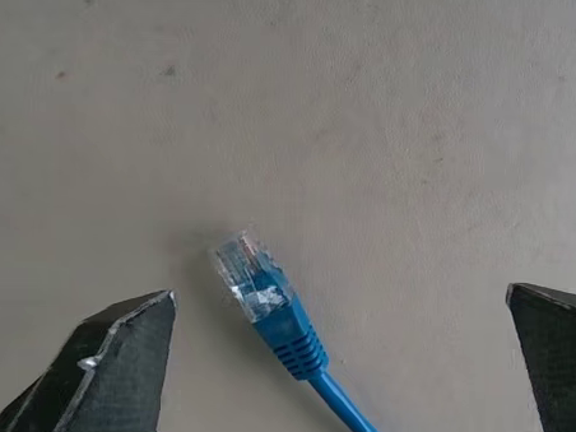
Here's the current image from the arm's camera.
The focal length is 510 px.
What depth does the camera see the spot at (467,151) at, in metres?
Approx. 0.14 metres
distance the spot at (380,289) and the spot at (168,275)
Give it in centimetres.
Approx. 6 centimetres
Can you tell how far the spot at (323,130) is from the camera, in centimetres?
Approx. 13 centimetres
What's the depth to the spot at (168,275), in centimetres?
Approx. 13 centimetres
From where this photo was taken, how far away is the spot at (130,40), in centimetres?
Approx. 12 centimetres
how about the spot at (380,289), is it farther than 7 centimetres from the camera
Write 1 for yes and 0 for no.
1
